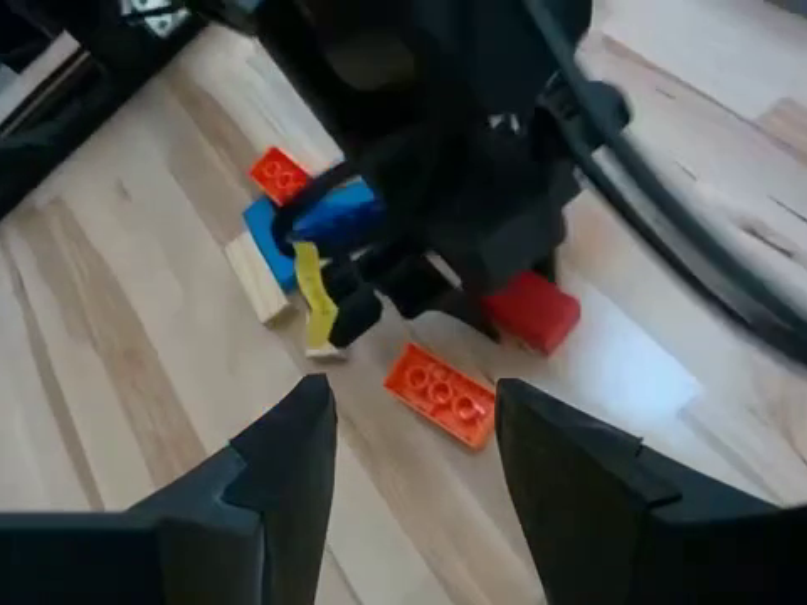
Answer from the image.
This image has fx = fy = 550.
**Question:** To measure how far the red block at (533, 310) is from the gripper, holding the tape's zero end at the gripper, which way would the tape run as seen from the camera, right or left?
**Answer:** right

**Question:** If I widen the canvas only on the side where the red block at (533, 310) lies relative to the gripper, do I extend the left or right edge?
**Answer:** right

